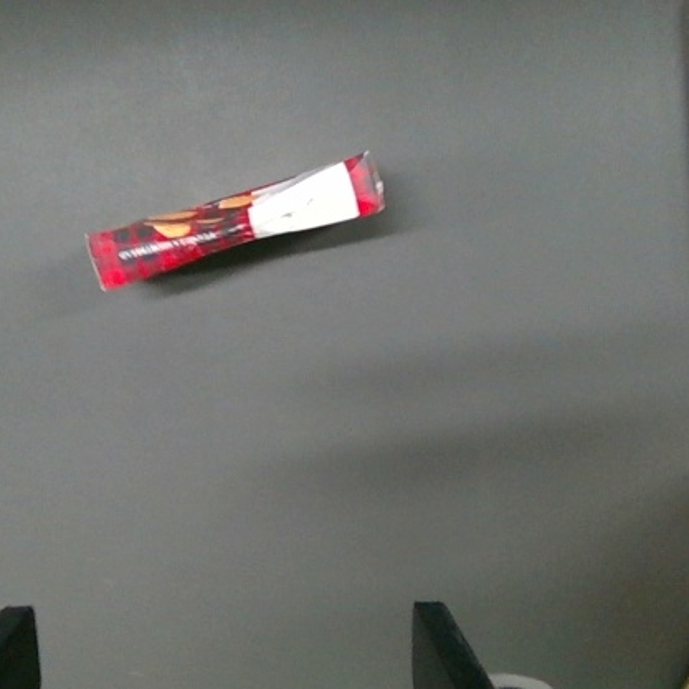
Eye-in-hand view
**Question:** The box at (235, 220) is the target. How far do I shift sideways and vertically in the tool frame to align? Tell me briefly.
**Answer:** Go 0.9 cm left and 13.1 cm up.

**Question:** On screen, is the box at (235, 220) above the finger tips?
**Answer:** Yes.

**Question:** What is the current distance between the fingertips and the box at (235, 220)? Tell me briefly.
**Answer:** I'd put it at 33.3 cm.

